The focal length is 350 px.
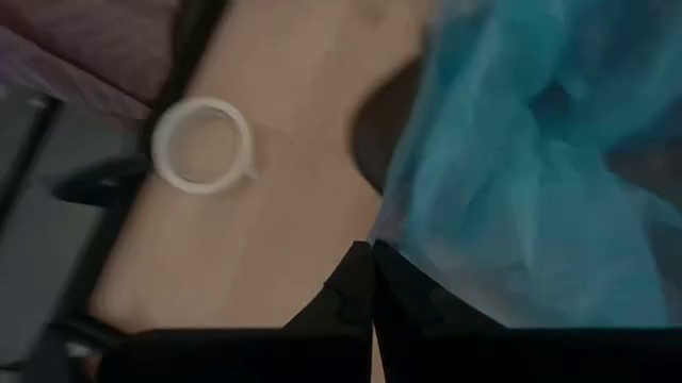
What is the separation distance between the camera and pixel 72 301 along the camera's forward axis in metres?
0.341

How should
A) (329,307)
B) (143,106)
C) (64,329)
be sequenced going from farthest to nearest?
1. (143,106)
2. (64,329)
3. (329,307)

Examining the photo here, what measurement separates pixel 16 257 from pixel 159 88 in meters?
1.270

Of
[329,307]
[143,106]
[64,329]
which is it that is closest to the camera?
[329,307]

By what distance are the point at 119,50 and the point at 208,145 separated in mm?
798

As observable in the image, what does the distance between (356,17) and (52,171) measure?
1.328 meters

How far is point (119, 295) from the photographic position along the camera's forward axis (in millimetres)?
356

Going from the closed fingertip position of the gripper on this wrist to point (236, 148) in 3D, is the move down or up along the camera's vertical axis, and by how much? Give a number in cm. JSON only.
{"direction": "up", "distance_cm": 6.8}

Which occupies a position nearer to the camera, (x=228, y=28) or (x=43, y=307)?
(x=228, y=28)

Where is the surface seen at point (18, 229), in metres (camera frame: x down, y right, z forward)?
(0.121, -1.125, 1.183)

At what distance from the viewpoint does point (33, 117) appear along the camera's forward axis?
1.230 meters

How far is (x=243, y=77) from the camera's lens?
377mm

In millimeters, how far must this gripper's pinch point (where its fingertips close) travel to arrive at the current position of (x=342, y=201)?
243

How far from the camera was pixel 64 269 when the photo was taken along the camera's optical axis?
1157 millimetres

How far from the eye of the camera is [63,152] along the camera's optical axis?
120.4 cm

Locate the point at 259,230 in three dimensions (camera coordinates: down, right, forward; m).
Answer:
(0.037, -0.086, 0.354)

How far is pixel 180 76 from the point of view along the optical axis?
369 mm

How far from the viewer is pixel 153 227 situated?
0.363 m

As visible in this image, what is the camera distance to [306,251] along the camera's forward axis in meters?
0.348

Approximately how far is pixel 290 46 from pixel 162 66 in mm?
899

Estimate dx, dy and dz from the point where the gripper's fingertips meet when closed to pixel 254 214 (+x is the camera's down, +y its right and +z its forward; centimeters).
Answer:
(0.2, -10.2, 24.7)

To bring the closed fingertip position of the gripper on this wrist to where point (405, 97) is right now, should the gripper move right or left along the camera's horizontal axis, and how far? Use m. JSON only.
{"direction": "right", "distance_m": 0.055}

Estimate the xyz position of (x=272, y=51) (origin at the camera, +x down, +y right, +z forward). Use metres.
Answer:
(-0.157, -0.078, 0.379)

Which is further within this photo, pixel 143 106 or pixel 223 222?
pixel 143 106

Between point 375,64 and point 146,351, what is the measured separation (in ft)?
1.217

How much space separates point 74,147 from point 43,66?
0.515 m

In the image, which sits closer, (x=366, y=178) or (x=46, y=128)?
(x=366, y=178)
